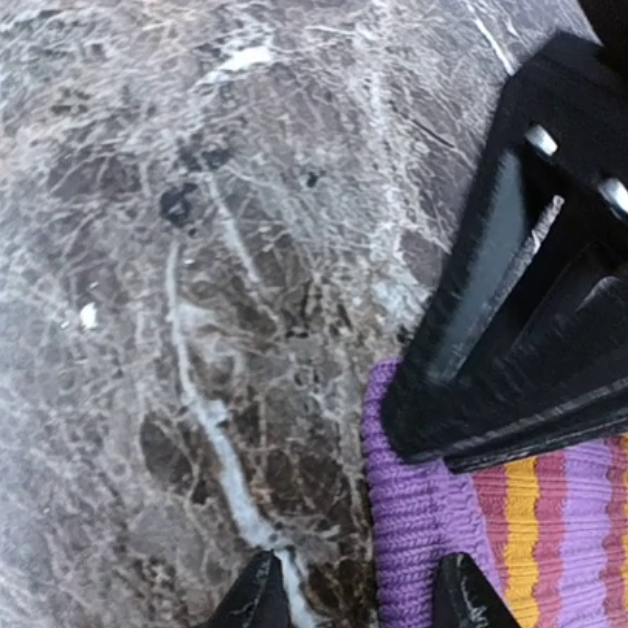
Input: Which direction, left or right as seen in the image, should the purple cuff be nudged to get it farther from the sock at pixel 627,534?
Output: Left.
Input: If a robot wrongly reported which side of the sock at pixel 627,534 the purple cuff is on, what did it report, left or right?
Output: Right.
